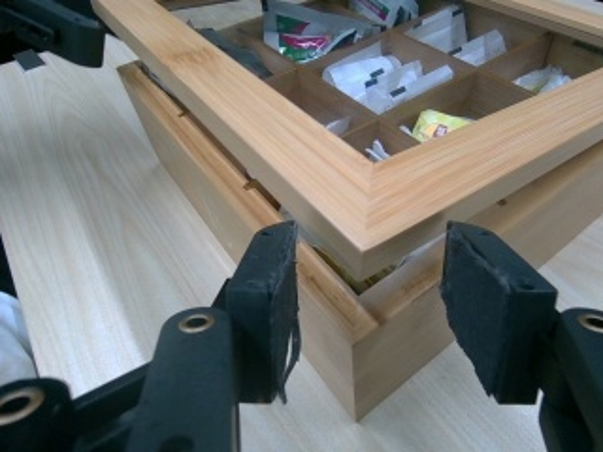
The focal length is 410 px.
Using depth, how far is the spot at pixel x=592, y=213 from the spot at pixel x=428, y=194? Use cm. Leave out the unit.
17.3
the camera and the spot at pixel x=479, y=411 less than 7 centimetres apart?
Nope
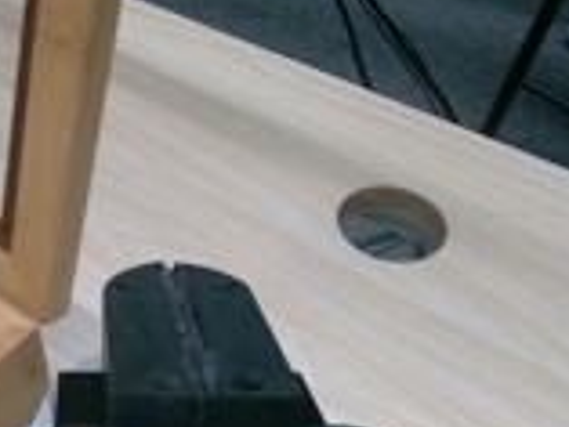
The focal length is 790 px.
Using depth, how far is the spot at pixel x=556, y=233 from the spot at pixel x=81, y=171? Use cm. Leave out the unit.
25.6
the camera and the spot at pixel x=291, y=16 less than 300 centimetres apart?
Yep
